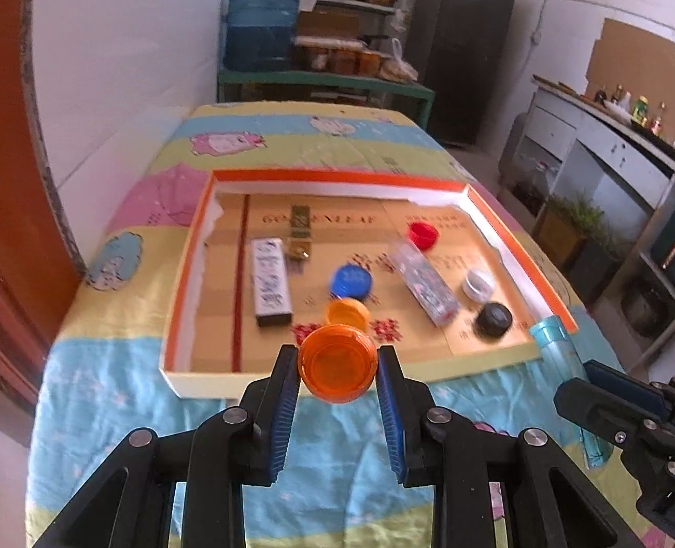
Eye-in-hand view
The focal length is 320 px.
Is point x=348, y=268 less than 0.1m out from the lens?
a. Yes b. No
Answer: b.
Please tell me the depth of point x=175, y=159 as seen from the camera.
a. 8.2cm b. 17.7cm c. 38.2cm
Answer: c.
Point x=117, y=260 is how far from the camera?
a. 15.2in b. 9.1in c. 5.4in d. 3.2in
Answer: b.
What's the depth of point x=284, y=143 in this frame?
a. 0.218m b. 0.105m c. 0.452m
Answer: c.
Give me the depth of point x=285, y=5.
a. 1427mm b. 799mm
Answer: b.
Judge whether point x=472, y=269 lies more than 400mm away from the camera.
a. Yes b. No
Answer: b.
